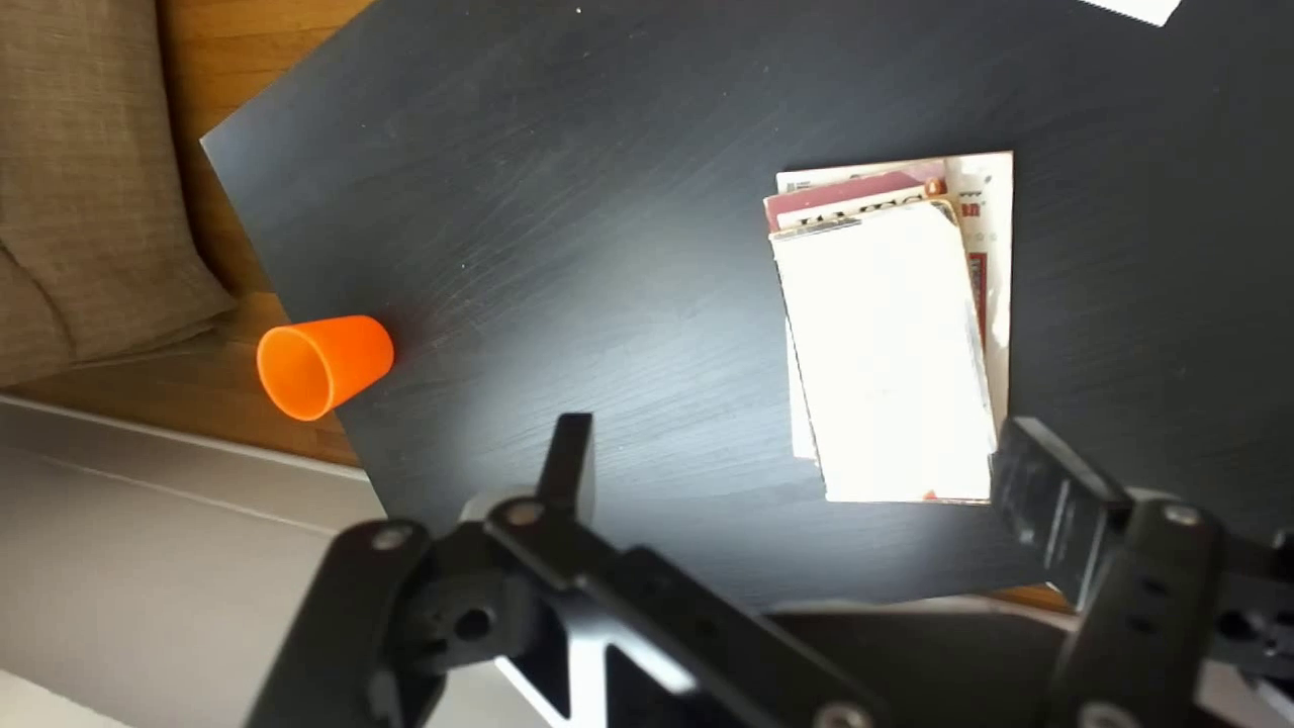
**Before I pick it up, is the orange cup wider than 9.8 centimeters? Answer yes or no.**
no

